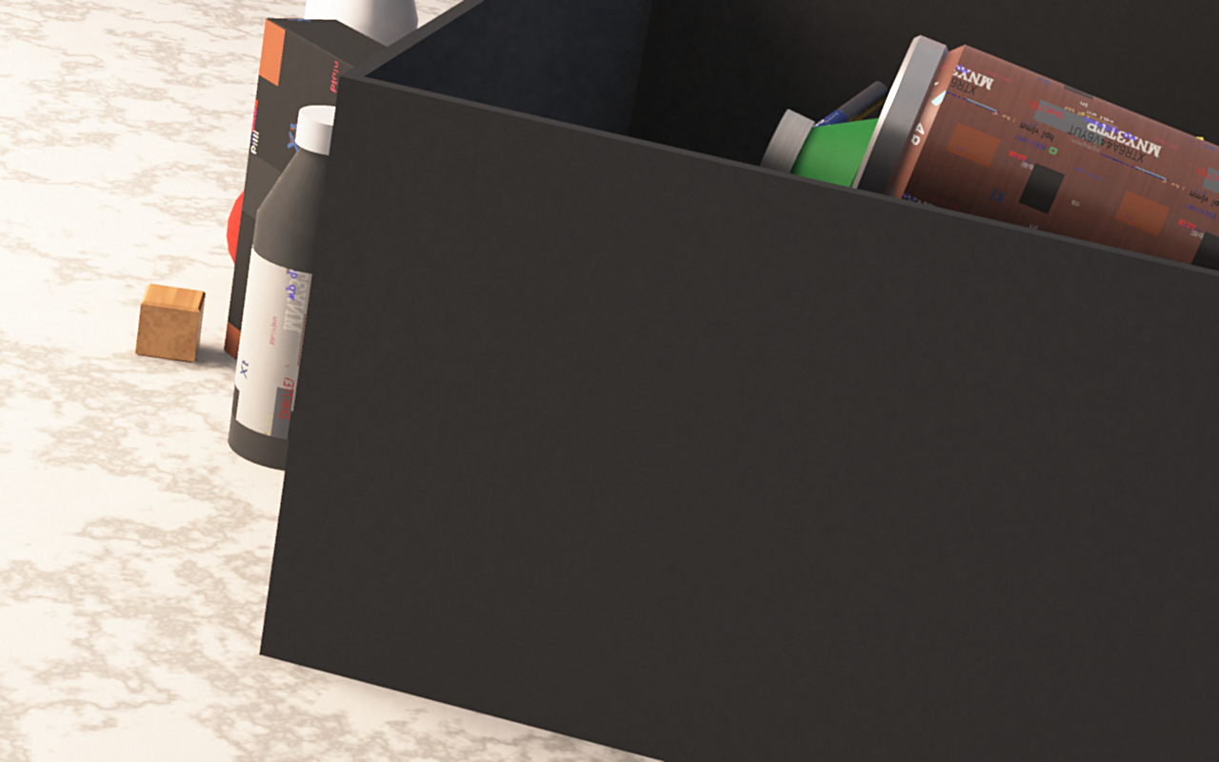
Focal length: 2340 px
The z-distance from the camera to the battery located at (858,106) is 110.4 centimetres.
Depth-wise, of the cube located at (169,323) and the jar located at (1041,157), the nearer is the jar.
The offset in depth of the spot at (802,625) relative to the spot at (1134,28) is -49.5 centimetres.
